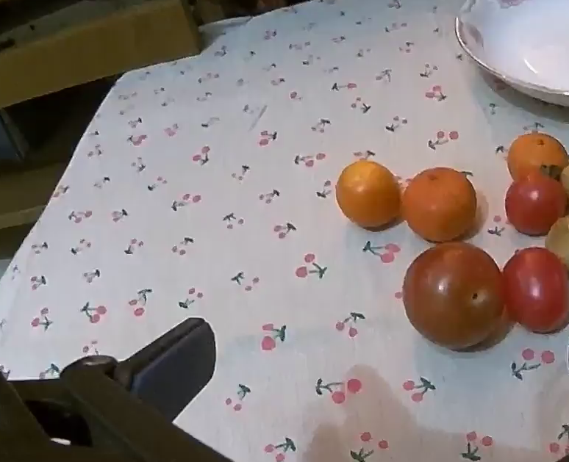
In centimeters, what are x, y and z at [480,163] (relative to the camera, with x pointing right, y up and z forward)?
(10.6, 3.7, 28.2)

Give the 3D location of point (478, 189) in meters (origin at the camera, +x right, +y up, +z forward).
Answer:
(0.100, 0.021, 0.270)

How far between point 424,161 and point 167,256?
15.2cm

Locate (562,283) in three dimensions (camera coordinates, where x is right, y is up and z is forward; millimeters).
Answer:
(109, -22, 196)

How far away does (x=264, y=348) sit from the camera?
241mm

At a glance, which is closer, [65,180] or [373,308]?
[373,308]

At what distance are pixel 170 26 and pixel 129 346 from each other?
1.004ft

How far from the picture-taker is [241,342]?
0.25 meters

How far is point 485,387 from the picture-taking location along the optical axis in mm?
198

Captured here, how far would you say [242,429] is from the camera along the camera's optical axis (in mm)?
216

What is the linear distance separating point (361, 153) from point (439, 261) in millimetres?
129

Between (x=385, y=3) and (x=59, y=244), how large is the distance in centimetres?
32.7

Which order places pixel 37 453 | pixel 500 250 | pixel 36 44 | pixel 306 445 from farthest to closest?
pixel 36 44 > pixel 500 250 > pixel 306 445 > pixel 37 453

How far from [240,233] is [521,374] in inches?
6.44

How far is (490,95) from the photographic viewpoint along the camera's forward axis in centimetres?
31.6

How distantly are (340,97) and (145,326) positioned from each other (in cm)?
19.6

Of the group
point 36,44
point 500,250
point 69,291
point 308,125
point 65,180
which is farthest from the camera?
point 36,44

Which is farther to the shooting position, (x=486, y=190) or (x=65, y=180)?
(x=65, y=180)

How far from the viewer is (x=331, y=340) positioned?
0.23 m

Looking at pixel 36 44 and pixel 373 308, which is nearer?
pixel 373 308

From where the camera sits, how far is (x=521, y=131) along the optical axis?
0.938ft

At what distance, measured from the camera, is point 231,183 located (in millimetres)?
328

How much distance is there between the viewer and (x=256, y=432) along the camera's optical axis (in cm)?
21.4
